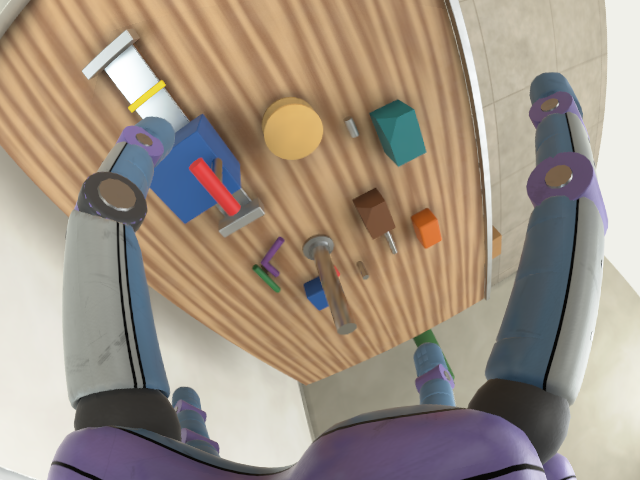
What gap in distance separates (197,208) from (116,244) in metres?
0.401

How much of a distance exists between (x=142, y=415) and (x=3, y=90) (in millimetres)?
621

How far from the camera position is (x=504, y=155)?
5.493 ft

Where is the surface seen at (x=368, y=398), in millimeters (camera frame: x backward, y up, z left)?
(-2586, -1469, -450)

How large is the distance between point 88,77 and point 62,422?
719mm

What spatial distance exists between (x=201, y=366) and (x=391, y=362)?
210.5 cm

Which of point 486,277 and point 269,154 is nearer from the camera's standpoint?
point 269,154

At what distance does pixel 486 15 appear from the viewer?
1070 millimetres

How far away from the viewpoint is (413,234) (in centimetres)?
73.2

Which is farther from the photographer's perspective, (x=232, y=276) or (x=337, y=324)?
(x=232, y=276)

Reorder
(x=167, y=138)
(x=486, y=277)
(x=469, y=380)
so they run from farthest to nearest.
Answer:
1. (x=469, y=380)
2. (x=486, y=277)
3. (x=167, y=138)

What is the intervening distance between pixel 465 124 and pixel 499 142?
1.355m

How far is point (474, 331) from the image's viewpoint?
253.9 centimetres

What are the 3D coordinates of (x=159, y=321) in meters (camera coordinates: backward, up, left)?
(-0.998, -0.297, 0.586)

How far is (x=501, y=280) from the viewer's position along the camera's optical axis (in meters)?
2.707

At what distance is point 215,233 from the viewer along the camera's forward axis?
1.941 feet

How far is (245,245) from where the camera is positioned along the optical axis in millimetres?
630

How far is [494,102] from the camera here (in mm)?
1410

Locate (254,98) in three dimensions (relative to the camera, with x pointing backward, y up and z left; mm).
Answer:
(-443, 222, 103)

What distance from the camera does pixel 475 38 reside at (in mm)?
1150

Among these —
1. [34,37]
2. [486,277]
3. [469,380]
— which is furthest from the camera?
[469,380]

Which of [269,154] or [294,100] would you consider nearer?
[294,100]

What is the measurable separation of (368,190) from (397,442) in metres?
0.607
